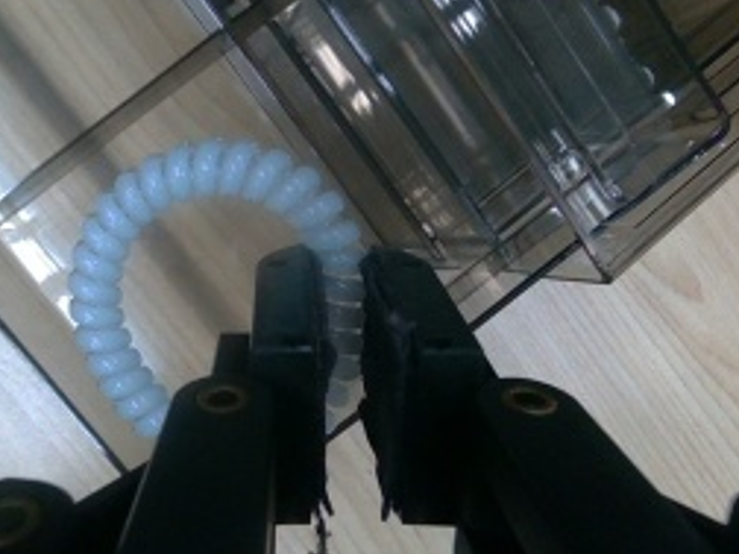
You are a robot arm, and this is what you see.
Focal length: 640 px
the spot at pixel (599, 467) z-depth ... 6 cm
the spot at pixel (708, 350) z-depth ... 26 cm
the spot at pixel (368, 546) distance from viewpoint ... 23 cm
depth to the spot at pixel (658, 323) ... 26 cm
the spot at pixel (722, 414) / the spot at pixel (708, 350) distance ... 3 cm
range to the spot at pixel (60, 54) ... 18 cm
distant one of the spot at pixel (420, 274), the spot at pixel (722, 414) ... the spot at pixel (722, 414)
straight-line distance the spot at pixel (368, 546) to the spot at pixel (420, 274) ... 16 cm
